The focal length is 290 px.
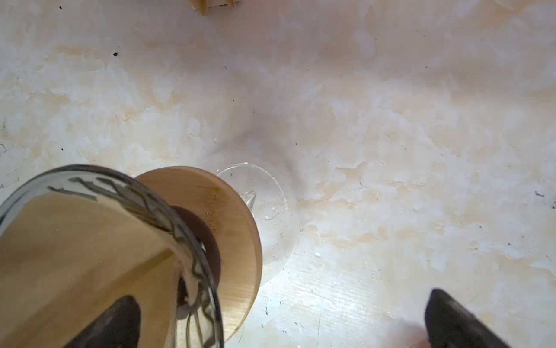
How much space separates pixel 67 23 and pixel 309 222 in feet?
1.08

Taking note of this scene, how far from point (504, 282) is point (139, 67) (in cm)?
38.4

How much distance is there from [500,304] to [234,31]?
324 millimetres

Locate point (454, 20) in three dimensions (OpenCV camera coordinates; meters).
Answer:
(0.150, -0.123, 0.233)

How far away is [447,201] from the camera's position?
0.25 metres

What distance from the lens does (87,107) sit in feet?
1.02

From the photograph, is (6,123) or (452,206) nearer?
(452,206)

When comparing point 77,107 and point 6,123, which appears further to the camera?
point 6,123

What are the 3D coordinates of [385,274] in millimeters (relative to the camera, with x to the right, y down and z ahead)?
(95, 81, 267)

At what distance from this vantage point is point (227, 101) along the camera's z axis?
28.0cm

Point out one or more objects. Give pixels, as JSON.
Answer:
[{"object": "clear carafe", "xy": [273, 187]}]

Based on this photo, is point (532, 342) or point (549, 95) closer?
point (549, 95)

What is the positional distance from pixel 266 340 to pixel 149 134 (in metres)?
0.22

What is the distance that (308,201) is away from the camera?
10.78 inches

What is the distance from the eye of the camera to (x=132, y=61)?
0.973 ft

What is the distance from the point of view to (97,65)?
1.001ft

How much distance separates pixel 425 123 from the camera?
24.7cm

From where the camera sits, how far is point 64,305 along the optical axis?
0.14 meters
